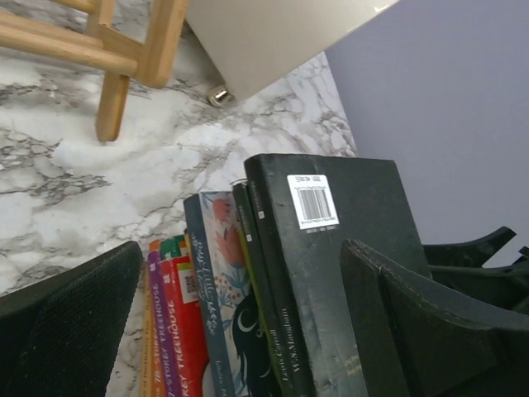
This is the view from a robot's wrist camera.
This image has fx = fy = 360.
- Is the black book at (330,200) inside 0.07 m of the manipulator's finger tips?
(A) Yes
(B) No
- (B)
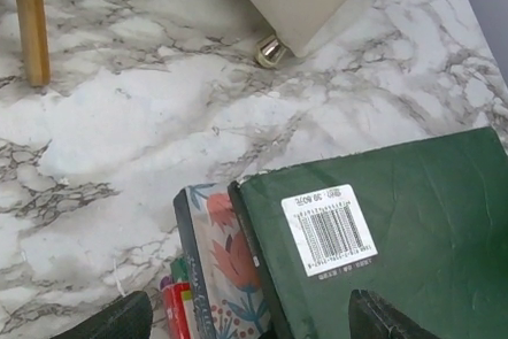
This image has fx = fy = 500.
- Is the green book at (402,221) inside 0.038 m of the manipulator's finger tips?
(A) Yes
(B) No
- (B)
